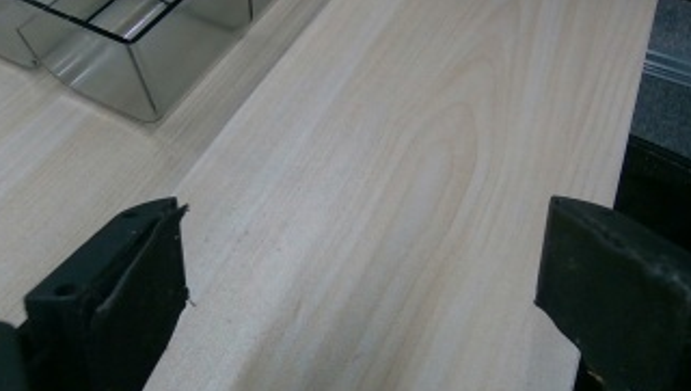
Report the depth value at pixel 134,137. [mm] roughly 174 mm
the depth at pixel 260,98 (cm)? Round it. roughly 19 cm
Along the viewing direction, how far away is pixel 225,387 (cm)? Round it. roughly 13 cm
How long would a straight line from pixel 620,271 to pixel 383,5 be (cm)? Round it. roughly 18 cm
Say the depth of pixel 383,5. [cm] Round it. roughly 22 cm
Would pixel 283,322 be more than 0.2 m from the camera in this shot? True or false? false
